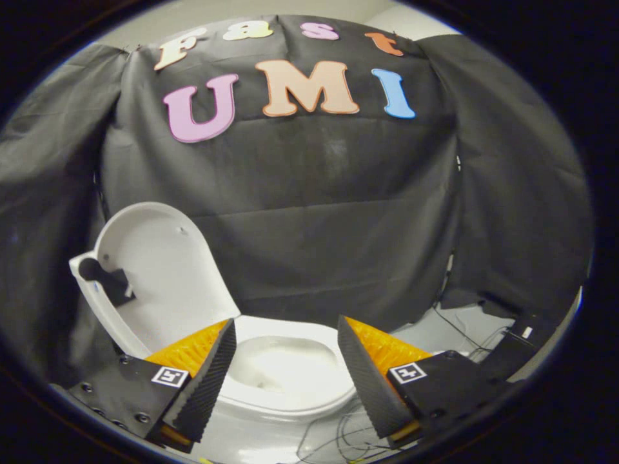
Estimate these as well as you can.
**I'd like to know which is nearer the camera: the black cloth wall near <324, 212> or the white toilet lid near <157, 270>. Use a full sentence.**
Out of the black cloth wall near <324, 212> and the white toilet lid near <157, 270>, closest to the camera is the white toilet lid.

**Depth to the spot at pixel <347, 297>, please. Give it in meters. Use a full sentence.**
From the lens, the spot at pixel <347, 297> is about 0.825 meters away.

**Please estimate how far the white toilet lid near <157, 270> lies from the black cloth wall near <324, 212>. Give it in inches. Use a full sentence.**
A straight line from the white toilet lid near <157, 270> to the black cloth wall near <324, 212> would be 22.4 inches long.

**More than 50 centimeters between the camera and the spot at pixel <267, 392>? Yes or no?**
No.

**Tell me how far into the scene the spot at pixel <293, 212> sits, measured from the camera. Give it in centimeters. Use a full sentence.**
Measured from the camera, the spot at pixel <293, 212> is 72.3 centimeters away.

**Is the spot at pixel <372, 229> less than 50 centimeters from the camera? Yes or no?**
No.

